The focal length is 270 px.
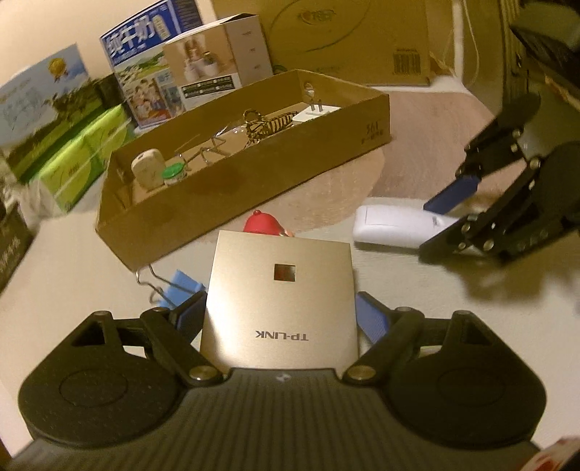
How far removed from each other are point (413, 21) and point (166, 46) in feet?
1.428

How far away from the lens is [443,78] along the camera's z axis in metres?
0.445

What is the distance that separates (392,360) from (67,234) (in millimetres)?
459

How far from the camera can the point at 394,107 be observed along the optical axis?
0.376 m

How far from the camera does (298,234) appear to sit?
0.761 ft

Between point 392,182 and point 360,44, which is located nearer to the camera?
point 392,182

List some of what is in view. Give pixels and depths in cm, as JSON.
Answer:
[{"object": "blue binder clip", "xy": [177, 286], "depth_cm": 19.8}, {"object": "flat gold TP-LINK panel", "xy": [278, 300], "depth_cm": 14.1}]

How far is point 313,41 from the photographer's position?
41.2 cm

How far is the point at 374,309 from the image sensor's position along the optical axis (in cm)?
11.5

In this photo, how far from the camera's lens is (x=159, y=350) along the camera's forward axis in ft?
0.234

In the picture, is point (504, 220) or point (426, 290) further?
point (426, 290)

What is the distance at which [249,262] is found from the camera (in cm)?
15.1

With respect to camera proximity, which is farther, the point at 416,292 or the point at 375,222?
the point at 375,222

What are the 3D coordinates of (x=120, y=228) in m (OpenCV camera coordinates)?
(-0.142, -0.001, 0.207)

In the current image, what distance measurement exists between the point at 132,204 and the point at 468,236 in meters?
0.375

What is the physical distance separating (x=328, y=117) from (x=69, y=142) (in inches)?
20.01

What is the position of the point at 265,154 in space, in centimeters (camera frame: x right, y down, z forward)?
(-1.5, -6.7, 23.5)

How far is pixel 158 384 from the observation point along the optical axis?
5.1cm
